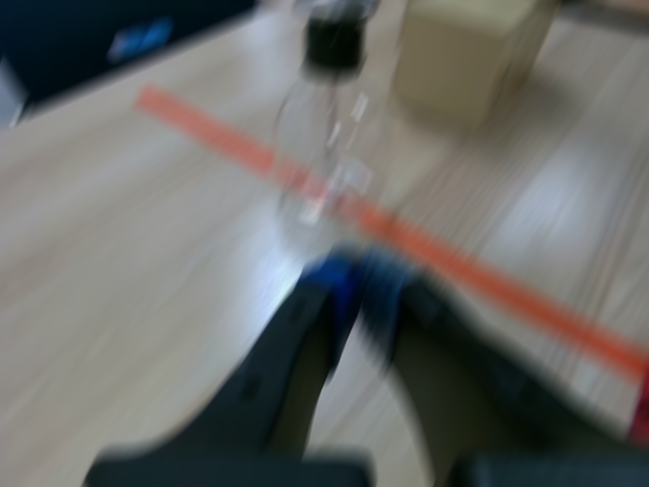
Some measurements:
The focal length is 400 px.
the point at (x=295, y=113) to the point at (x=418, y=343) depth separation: 17.6 cm.
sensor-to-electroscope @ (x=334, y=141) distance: 26.9 cm.
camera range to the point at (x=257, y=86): 46.6 cm.
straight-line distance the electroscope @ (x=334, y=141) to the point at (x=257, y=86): 24.6 cm.
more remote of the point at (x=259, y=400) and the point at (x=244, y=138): The point at (x=244, y=138).
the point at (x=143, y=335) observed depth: 26.6 cm.
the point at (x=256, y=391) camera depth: 7.0 cm.
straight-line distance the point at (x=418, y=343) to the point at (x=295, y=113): 21.5 cm.
